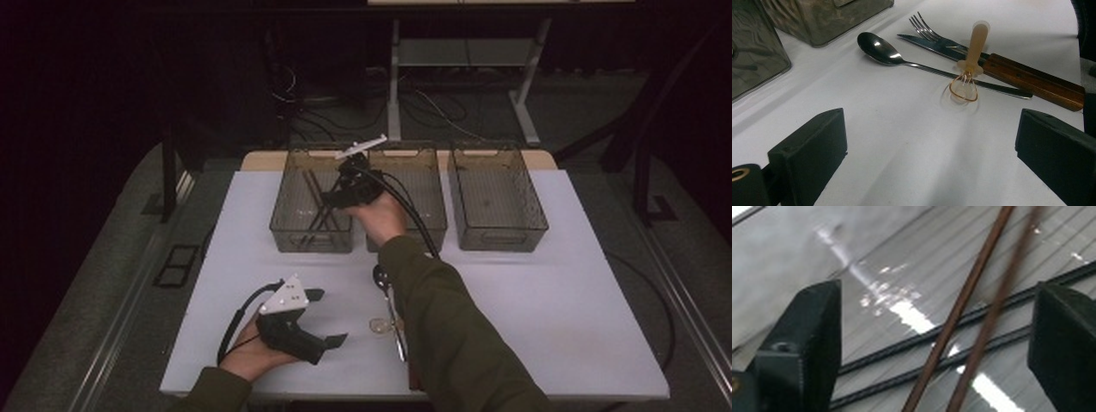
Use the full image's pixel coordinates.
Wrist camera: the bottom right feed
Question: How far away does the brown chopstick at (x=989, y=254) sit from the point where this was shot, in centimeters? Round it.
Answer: 25 cm

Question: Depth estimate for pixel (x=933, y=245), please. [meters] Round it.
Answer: 0.26 m

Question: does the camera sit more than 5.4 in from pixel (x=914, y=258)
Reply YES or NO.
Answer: YES

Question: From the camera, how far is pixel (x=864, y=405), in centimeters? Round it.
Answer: 21 cm

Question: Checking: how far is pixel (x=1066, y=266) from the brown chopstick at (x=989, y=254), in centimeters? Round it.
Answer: 4 cm

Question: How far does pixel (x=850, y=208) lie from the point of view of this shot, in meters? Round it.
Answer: 0.23 m

